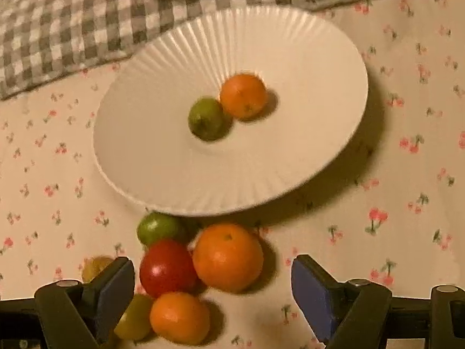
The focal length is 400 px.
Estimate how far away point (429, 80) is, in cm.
28.6
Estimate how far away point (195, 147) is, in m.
0.31
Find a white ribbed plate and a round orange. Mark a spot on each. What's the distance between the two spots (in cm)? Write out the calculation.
White ribbed plate: at (148, 156), depth ≈ 29.8 cm
Round orange: at (241, 95), depth ≈ 29.4 cm
Offset across the image ≈ 8.2 cm
Depth offset = 29.8 - 29.4 = 0.4 cm
Straight-line distance = sqrt(offset across the image^2 + depth offset^2) = sqrt(8.2^2 + 0.4^2) = 8.2 cm
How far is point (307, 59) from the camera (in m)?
0.30
